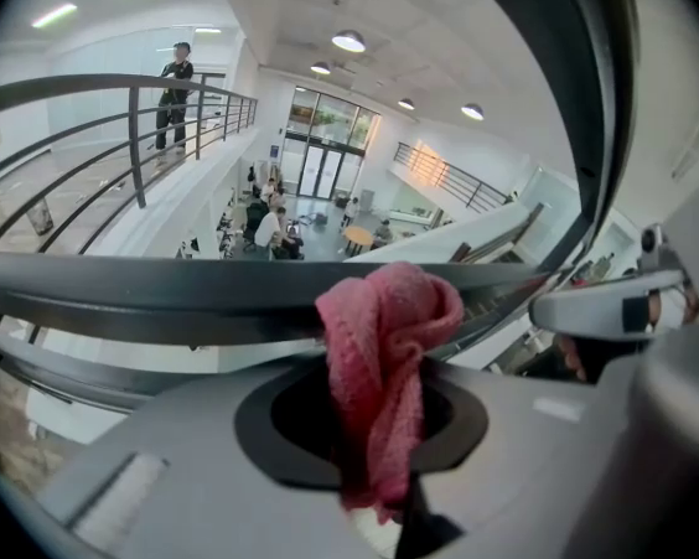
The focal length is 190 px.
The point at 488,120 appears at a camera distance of 3.37 meters.
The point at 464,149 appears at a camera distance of 4.31 meters.
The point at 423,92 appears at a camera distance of 4.83 meters.
